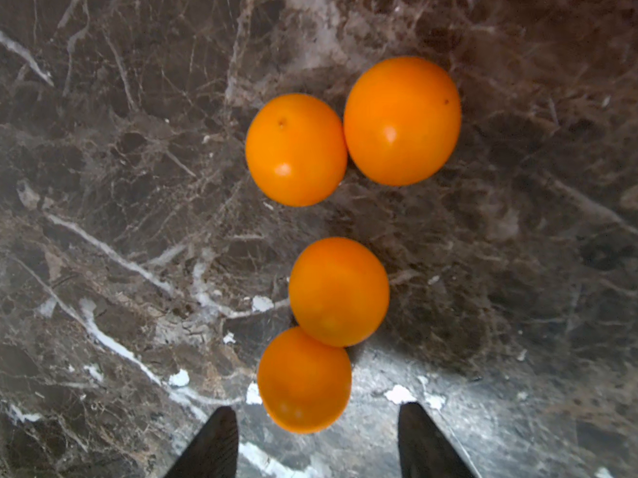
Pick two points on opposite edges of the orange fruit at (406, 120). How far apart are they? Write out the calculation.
Real size ≈ 3.1 cm
Edges: (344, 124), (460, 117)
Size in pixels = √((460 − 344)² + (124 − 117)²) = 116 px
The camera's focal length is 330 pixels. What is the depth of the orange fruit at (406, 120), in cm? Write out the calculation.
Distance from the camera = focal length × real size ÷ size in pixels = 330 × 3.1 ÷ 116 = 8.8 cm
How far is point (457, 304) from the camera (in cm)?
11.4
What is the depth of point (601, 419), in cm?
10.6
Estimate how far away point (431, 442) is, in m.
0.076
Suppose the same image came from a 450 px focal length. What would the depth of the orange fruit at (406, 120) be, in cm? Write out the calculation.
Distance from the camera = focal length × real size ÷ size in pixels = 450 × 3.1 ÷ 116 = 12.0 cm
